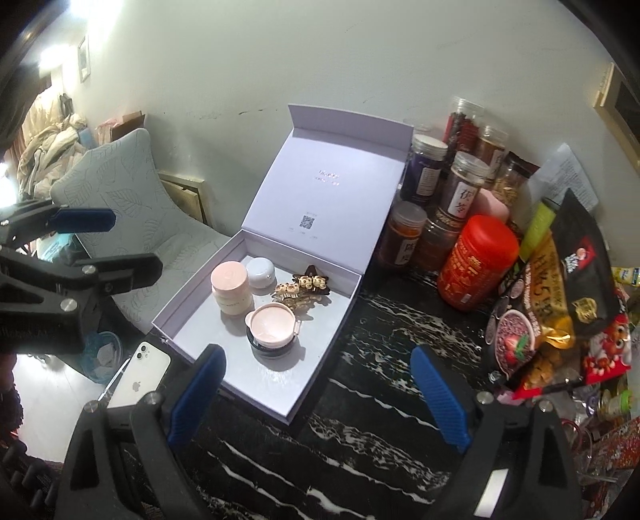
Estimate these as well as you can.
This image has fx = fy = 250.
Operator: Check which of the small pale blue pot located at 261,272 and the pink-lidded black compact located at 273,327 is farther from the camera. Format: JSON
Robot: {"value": "small pale blue pot"}
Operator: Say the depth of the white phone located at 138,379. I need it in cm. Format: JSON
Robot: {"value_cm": 27.1}
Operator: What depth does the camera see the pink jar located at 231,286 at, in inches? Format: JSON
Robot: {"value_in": 11.7}
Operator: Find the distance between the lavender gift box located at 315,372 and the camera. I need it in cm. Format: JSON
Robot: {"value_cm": 27.5}
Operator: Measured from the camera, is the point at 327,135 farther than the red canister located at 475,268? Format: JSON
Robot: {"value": true}
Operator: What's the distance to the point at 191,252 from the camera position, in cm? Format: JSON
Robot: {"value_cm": 82.6}
